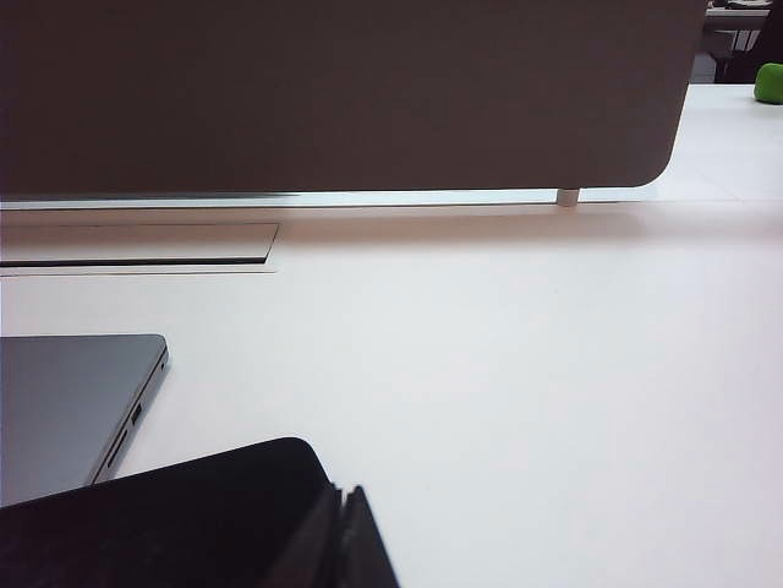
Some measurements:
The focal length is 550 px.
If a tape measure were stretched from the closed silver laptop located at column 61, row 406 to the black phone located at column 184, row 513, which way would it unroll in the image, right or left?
right
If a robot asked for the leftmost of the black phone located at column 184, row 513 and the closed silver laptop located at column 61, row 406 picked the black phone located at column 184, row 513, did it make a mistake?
yes
